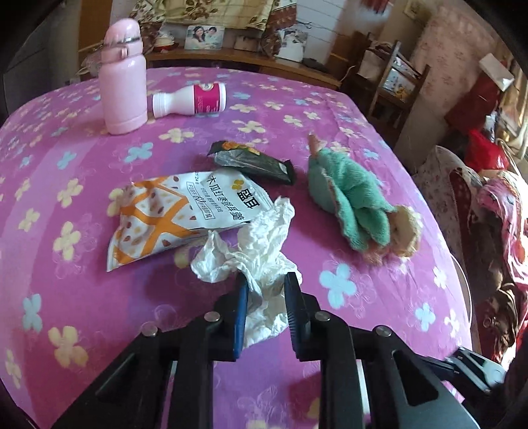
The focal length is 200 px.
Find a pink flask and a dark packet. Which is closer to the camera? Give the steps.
Pink flask: pixel (114, 93), depth ≈ 15.7 cm
Dark packet: pixel (250, 161), depth ≈ 18.5 cm
Compare the depths: 15.7 < 18.5
Closer to the camera: pink flask
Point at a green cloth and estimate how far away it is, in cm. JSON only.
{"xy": [342, 186], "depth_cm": 17.6}
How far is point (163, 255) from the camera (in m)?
0.139
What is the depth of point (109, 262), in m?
0.106
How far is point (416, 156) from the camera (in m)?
1.197
